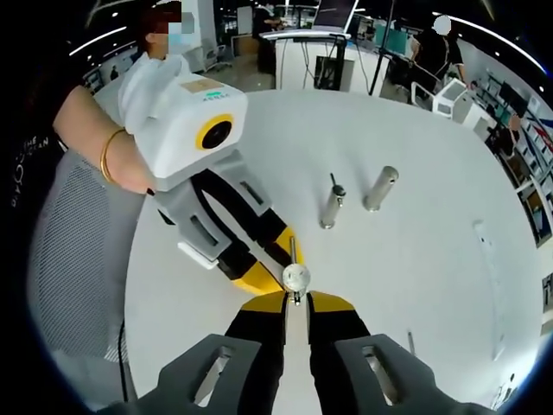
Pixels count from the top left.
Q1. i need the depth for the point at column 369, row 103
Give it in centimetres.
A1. 39.6 cm

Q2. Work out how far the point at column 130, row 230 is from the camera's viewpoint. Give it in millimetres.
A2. 213 mm

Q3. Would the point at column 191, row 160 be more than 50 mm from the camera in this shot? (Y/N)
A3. Y

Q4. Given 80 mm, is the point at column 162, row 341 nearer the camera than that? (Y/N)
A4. N

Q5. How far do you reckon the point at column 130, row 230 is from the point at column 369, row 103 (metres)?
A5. 0.599 m

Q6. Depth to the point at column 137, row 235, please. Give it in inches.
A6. 7.7 in

